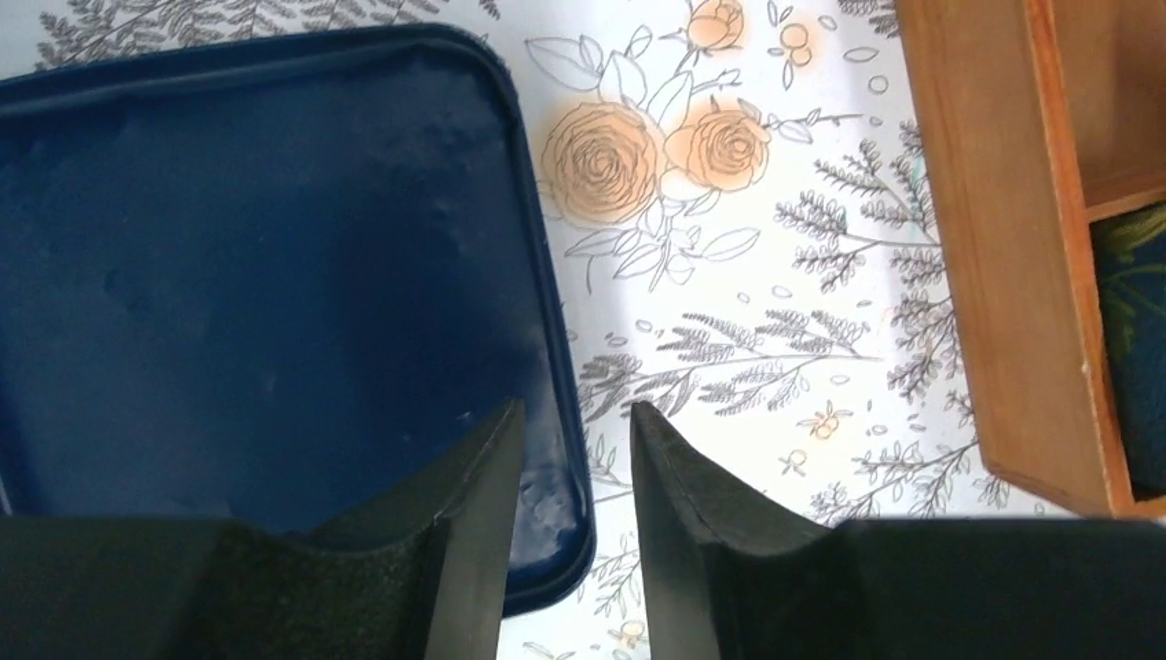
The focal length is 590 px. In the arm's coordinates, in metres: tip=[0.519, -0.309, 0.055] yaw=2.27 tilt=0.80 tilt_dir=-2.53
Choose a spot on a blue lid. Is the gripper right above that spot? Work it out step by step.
Blue lid: at (281, 312)
Spot straight below the gripper: (567, 381)
Offset right in the image: about -0.092 m
Offset up in the image: about 0.023 m
Image right, in the arm's axes = (cos(yaw), sin(yaw)) = (cos(2.27), sin(2.27)) = (-0.644, 0.765)
Image up, in the arm's axes = (-sin(yaw), cos(yaw)) = (-0.765, -0.644)
Move = offset right * image right + offset up * image up = -0.092 * (-0.644, 0.765) + 0.023 * (-0.765, -0.644) = (0.042, -0.085) m
New position = tip + move = (0.519, -0.309) + (0.042, -0.085) = (0.561, -0.394) m
Length of the move = sqrt(0.042^2 + (-0.085)^2) = 0.095 m
Lined up (within 0.02 m)? 0.095 >= 0.02, so no
